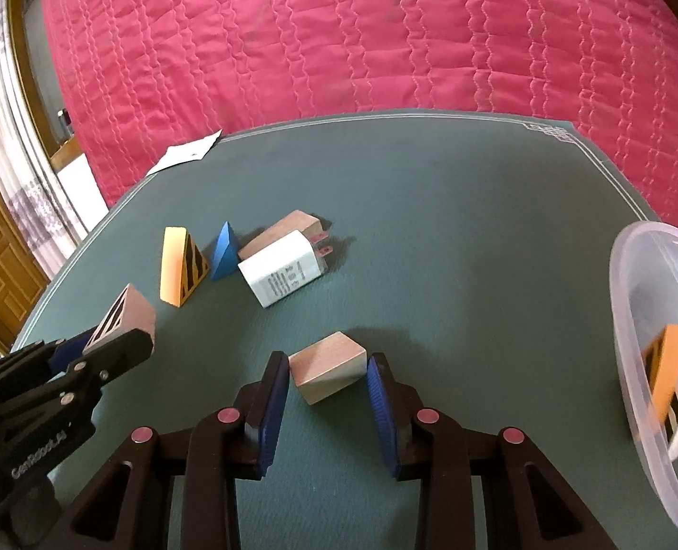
What's the camera depth reading for the point at (189,185)?
A. 353 millimetres
B. 204 millimetres
=> A. 353 millimetres
How far are the point at (351,118) and the point at (189,185) from each other?
A. 125 millimetres
B. 539 millimetres
C. 260 millimetres
D. 60 millimetres
=> C. 260 millimetres
I want to know how far the point at (245,394) is from the camera.
A. 87 millimetres
B. 154 millimetres
C. 272 millimetres
D. 49 millimetres
=> A. 87 millimetres
Is the point at (349,76) further back in the scene than the point at (356,157)?
A. No
B. Yes
=> B. Yes
Please tell me the depth of the point at (386,117) as seen from the camera.
A. 240 millimetres
B. 395 millimetres
C. 648 millimetres
=> B. 395 millimetres
what is distance of the point at (125,139) to the camera
A. 534 millimetres
B. 2484 millimetres
C. 247 millimetres
D. 1151 millimetres
=> A. 534 millimetres
Report the depth value at the point at (351,118).
A. 1438 millimetres
B. 2690 millimetres
C. 411 millimetres
D. 768 millimetres
=> C. 411 millimetres
What distance separates the point at (349,76) from the point at (245,394)?
A. 689 millimetres
B. 227 millimetres
C. 329 millimetres
D. 476 millimetres
=> D. 476 millimetres
